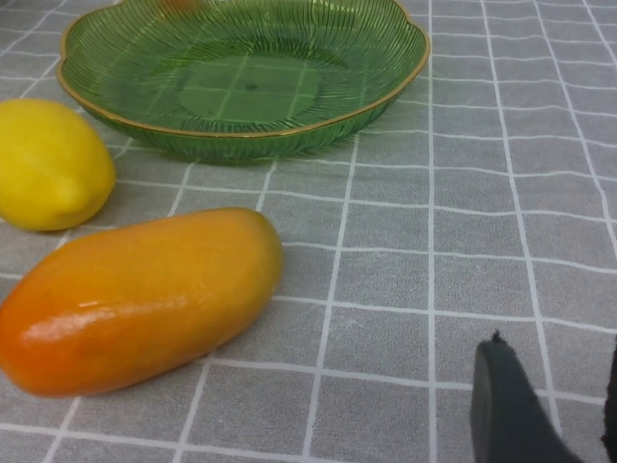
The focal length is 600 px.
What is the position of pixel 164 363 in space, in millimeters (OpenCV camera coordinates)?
(-55, 51, 231)

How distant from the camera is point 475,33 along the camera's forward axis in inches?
19.79

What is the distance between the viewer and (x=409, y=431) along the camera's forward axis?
23.5cm

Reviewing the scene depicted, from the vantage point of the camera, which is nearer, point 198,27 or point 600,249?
point 600,249

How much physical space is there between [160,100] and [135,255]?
22.2cm

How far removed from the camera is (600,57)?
1.538 ft

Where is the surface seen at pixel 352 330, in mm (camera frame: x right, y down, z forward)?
(20, 46, 272)

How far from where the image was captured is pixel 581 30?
1.661ft

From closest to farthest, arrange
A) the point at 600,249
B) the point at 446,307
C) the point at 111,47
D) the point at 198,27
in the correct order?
1. the point at 446,307
2. the point at 600,249
3. the point at 111,47
4. the point at 198,27

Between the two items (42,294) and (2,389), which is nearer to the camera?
(42,294)

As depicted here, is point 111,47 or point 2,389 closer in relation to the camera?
point 2,389

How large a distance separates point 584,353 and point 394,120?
203mm

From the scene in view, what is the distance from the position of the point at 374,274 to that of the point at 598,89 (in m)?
0.257

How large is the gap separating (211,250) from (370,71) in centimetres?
25.2

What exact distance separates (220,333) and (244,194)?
12.6 centimetres

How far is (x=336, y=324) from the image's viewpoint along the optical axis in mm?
275

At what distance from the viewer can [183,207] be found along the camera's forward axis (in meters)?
0.339

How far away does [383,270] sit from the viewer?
0.300 meters

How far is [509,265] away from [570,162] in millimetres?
107

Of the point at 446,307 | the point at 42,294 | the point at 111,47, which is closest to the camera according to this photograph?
the point at 42,294

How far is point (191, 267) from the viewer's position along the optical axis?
0.760ft

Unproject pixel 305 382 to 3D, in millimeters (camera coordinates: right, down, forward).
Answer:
(-1, 64, 252)

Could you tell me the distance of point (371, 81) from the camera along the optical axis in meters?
0.433
